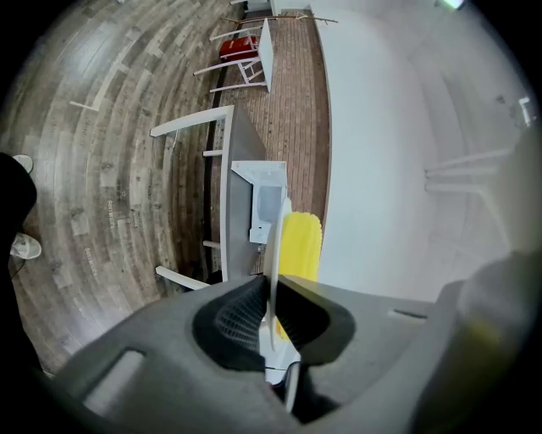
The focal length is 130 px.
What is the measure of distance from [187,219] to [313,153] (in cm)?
150.8

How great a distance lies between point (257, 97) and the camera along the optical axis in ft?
3.921

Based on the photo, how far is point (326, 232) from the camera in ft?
4.042

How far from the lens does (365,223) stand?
3.800 ft

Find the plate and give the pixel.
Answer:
(273, 247)

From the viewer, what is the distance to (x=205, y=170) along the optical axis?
1.394 meters

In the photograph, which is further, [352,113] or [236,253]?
[352,113]

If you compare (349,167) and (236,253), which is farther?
(349,167)

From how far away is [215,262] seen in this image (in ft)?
5.187

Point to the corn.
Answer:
(301,247)

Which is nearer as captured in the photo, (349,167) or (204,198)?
(349,167)

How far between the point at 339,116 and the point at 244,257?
62.74 inches

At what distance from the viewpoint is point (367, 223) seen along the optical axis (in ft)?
3.787

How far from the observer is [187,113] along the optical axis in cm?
92.2

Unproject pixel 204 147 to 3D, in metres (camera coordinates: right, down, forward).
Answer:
(-0.791, -0.803, 1.311)

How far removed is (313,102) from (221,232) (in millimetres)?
1651

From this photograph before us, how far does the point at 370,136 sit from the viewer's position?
1003 mm

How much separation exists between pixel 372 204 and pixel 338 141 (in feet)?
2.374

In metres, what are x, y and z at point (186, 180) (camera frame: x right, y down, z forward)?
(-0.862, -0.362, 1.141)
